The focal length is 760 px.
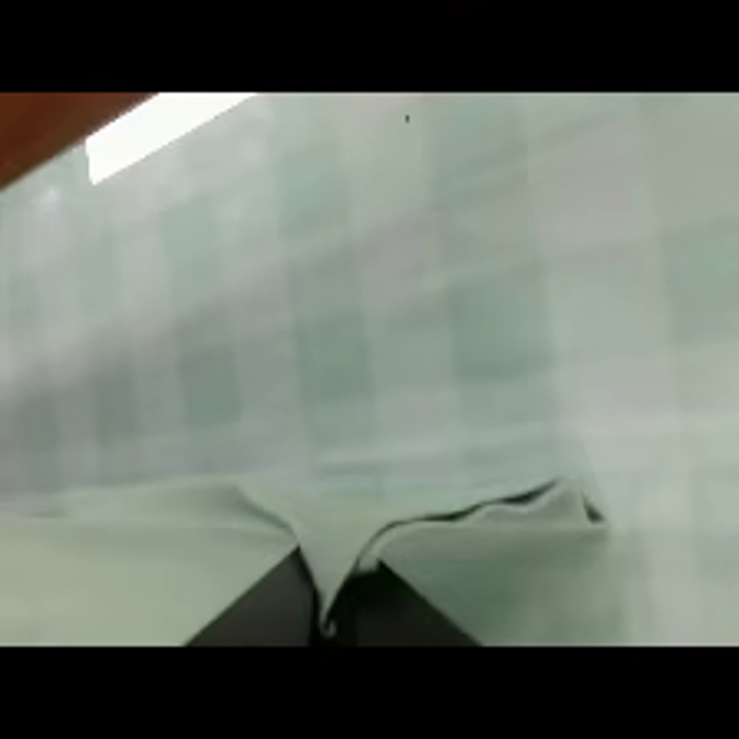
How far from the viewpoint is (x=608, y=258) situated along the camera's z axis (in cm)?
25.5

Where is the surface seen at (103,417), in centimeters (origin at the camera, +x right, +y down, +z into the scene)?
(-12.3, 0.4, 43.0)

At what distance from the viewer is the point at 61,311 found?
44.8 cm

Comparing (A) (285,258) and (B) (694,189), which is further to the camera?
(A) (285,258)

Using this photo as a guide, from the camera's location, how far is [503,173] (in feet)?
0.906

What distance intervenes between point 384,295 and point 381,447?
2.47 inches

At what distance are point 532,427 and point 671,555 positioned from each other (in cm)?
6.2

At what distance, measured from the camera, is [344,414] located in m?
0.326

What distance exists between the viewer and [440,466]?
0.299m

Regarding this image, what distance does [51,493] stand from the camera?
469 millimetres

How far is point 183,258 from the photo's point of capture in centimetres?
38.1

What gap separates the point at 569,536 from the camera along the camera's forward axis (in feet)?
0.855

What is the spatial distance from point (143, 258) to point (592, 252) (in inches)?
9.23

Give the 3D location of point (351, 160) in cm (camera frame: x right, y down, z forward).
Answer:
(1.3, -10.4, 31.4)

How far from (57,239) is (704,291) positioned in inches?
13.74

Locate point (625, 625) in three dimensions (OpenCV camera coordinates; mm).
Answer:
(104, 73, 259)

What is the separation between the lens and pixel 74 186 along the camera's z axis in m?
0.430

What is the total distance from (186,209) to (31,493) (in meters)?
0.220

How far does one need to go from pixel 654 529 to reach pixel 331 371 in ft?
0.469
